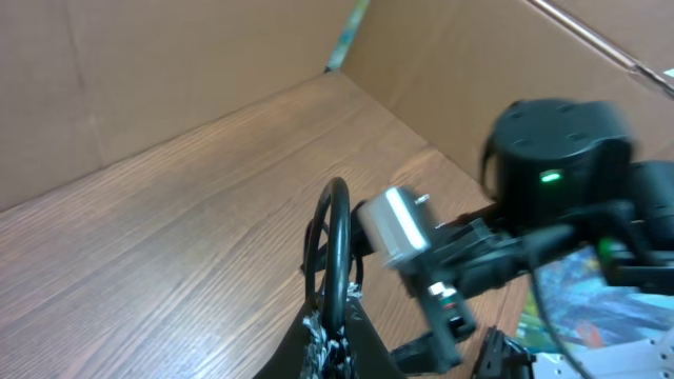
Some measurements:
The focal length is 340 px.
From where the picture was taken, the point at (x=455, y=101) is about 943 millimetres away.
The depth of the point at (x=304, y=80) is 1008 millimetres.
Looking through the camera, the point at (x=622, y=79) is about 706 millimetres away.
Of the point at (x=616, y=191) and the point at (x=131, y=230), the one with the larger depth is the point at (x=131, y=230).
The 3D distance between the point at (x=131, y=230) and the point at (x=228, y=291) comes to 193 millimetres.
